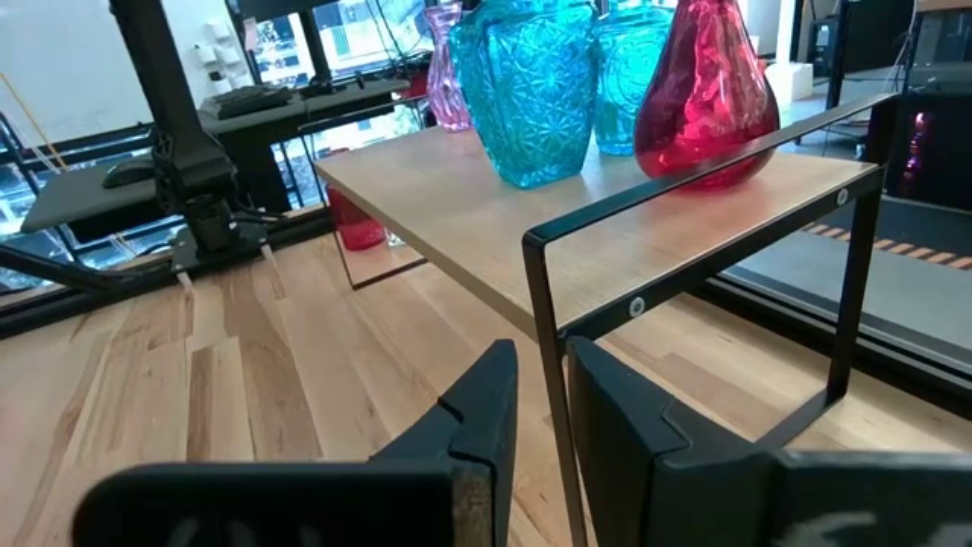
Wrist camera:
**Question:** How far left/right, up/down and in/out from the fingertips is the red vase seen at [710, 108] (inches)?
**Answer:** right: 3.5, then up: 1.9, then forward: 5.7

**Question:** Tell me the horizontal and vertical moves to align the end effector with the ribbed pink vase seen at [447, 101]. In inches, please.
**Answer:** left: 2.3, then up: 1.8

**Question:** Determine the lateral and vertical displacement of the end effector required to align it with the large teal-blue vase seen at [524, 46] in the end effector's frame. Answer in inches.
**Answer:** right: 0.2, then up: 3.0

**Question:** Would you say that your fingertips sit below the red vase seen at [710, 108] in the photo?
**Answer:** yes

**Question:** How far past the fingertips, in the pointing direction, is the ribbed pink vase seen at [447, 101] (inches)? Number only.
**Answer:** 16.0

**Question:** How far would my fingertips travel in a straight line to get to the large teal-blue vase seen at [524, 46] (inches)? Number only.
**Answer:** 7.9

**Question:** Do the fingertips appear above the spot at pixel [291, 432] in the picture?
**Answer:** yes

